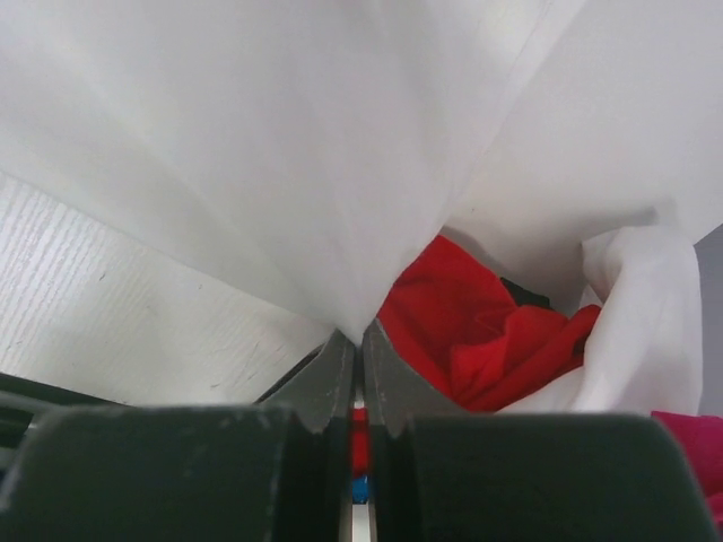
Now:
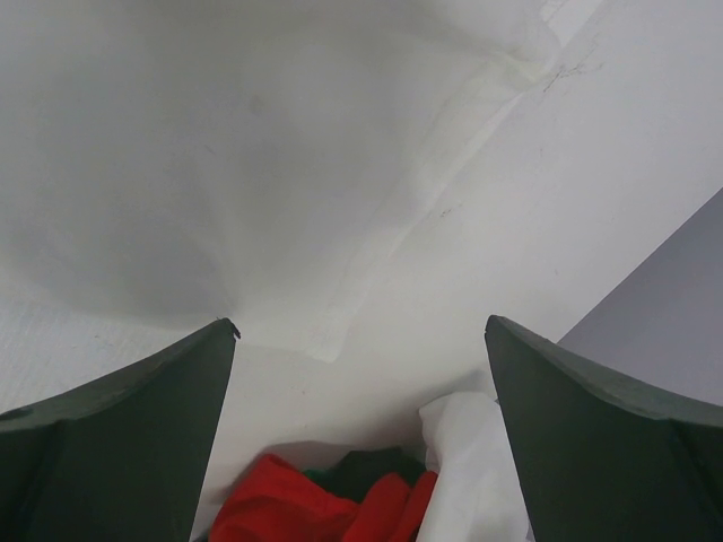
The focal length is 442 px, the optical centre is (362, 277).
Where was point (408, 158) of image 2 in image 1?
out of view
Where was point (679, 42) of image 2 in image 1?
out of view
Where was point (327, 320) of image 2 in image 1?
[539, 36]
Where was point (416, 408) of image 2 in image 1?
[578, 240]
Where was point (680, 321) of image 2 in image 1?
out of view
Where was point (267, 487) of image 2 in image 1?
[427, 261]
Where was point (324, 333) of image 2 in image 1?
[531, 58]
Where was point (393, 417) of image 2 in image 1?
[554, 242]
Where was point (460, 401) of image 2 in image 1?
[634, 230]
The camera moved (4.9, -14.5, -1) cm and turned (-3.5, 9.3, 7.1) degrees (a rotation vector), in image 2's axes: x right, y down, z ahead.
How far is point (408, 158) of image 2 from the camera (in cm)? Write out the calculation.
In image 1: out of view, so can't triangulate
Depth ≈ 16.7 cm
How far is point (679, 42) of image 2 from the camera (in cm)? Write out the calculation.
In image 1: out of view, so can't triangulate
Depth ≈ 19.0 cm
